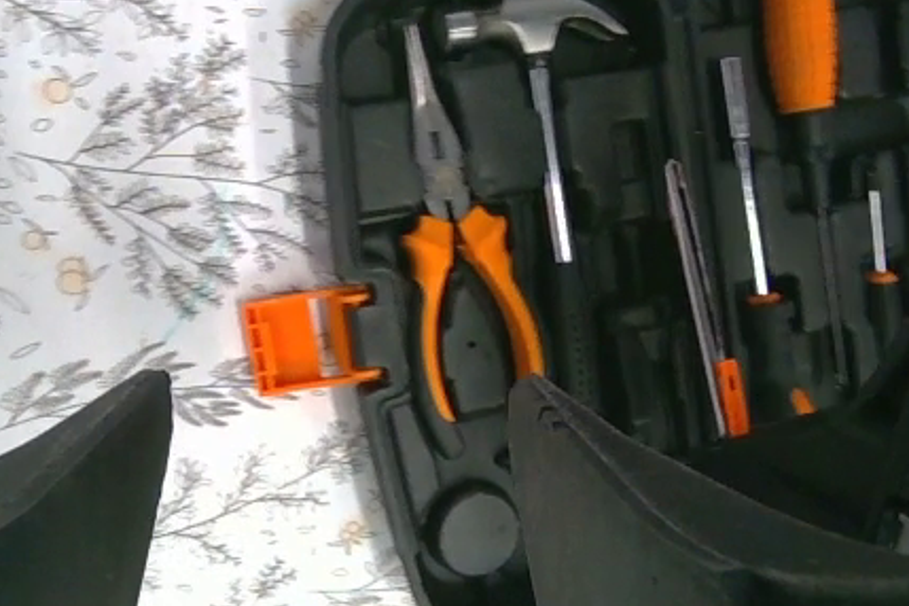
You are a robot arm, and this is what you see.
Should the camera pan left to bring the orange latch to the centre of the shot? yes
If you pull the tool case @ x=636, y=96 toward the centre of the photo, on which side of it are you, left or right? left
